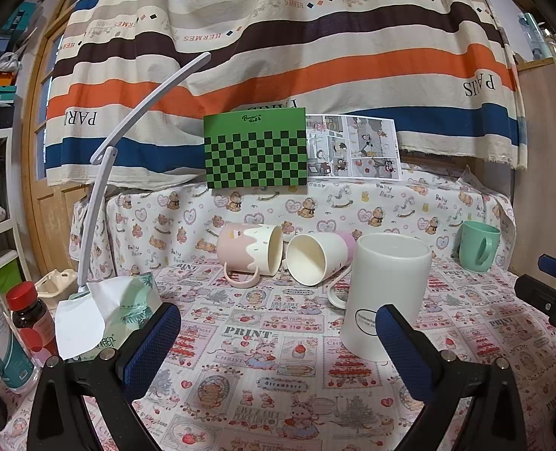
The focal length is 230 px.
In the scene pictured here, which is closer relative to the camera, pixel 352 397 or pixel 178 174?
pixel 352 397

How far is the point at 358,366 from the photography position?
0.180m

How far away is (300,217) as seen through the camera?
41.5 cm

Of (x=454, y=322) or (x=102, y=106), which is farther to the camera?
(x=102, y=106)

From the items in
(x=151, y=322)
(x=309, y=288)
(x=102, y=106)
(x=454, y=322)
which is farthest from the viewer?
(x=102, y=106)

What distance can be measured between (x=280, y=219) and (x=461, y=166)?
0.518 m

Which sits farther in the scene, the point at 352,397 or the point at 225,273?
the point at 225,273

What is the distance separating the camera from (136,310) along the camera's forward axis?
185 mm

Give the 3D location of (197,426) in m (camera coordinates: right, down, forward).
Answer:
(-0.062, 0.152, 0.117)

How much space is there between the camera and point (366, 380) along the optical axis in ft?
0.529

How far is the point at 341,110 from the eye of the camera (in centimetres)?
48.0

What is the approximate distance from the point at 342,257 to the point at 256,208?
0.566ft

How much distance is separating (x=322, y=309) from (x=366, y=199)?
0.714ft

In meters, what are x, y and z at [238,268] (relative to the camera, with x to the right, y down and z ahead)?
(-0.062, 0.069, 0.361)

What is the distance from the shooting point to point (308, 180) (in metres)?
0.427

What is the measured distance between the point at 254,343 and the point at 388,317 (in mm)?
173

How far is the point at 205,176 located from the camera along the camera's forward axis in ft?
1.565

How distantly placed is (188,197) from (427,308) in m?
0.449

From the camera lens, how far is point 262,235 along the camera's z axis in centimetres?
34.6

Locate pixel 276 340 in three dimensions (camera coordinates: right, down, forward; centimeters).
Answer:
(-0.2, 12.3, 22.5)

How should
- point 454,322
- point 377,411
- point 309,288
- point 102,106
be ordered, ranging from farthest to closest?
point 102,106, point 309,288, point 454,322, point 377,411

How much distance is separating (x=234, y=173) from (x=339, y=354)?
12.38 inches

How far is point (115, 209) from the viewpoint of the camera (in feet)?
1.420
